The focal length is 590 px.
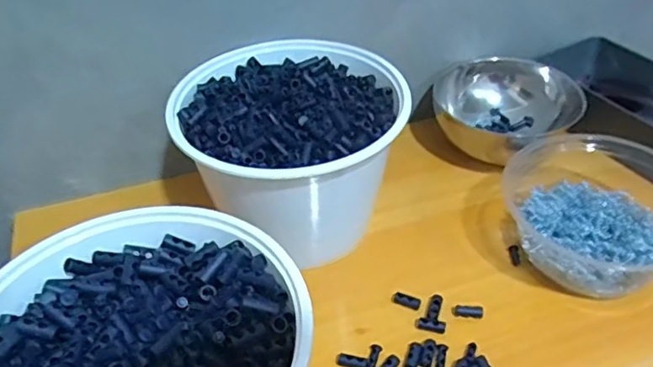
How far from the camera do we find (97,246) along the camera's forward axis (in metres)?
0.328

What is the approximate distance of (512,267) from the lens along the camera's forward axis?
436mm

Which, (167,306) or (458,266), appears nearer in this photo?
(167,306)

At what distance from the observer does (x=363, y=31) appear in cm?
49.7

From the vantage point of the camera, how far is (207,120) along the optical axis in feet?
1.302

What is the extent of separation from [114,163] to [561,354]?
1.237ft

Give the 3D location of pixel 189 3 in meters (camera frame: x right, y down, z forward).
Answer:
(-0.105, -0.138, 0.453)

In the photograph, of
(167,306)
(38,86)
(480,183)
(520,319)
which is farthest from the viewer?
(480,183)

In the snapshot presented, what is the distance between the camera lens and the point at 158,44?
0.459m

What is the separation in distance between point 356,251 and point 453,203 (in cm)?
9.8

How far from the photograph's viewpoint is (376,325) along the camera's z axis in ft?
1.310

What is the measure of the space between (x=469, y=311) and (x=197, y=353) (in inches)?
8.24

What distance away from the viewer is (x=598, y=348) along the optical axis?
38.3 cm

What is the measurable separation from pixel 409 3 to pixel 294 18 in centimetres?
10.3

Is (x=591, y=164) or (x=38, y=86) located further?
(x=591, y=164)

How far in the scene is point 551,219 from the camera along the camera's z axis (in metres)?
0.445

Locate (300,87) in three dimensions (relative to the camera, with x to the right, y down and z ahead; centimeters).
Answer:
(-1.9, -7.3, 44.3)

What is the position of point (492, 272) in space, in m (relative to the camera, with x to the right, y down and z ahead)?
(0.123, 0.066, 0.435)

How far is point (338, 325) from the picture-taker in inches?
15.89

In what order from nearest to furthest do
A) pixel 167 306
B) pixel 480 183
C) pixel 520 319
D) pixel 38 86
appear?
pixel 167 306
pixel 520 319
pixel 38 86
pixel 480 183

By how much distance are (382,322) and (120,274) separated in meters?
0.180

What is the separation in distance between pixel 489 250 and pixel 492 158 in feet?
0.288

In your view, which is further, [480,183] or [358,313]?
[480,183]
